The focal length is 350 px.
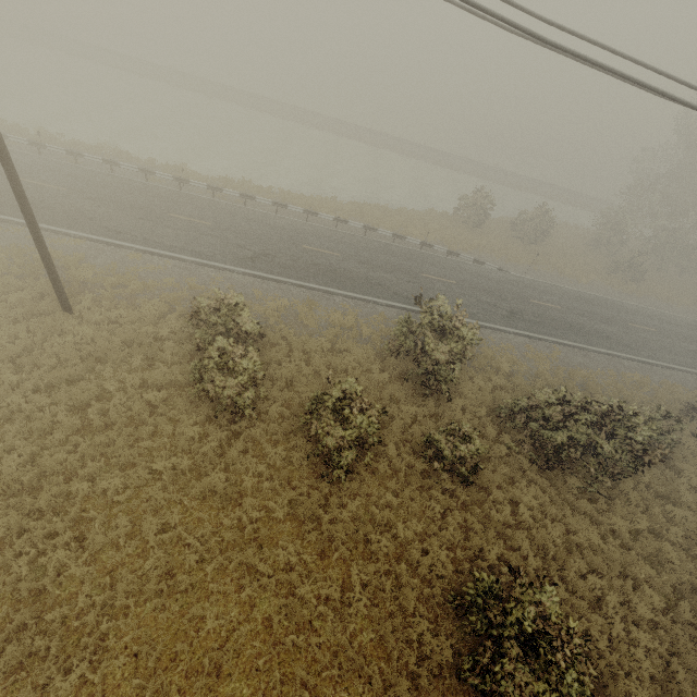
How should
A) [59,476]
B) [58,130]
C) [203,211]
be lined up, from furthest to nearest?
[58,130], [203,211], [59,476]

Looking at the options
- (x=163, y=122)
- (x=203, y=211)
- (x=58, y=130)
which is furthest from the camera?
(x=163, y=122)

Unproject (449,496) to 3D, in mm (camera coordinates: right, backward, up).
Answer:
(3322, -11492, -4866)

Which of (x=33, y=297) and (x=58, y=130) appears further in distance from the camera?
(x=58, y=130)

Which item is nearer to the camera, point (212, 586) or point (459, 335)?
point (212, 586)

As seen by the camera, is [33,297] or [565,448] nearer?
[565,448]

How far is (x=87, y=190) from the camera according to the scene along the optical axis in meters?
18.9

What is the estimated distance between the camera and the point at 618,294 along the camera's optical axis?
27.7m

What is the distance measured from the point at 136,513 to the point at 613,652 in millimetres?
13010

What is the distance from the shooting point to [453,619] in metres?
8.97

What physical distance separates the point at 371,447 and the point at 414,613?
438 cm

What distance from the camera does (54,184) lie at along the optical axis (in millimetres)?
18469

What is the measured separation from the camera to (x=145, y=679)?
695 cm

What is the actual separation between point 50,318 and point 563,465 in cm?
1911

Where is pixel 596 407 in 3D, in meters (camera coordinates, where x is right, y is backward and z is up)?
(8.55, -12.03, -2.05)

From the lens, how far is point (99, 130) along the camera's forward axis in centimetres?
2756

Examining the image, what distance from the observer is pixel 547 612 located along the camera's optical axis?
7.69m

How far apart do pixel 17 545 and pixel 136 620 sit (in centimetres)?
320

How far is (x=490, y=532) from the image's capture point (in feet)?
34.1

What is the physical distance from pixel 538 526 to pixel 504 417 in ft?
14.6

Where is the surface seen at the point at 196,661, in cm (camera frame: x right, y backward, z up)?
(-318, -730, -656)
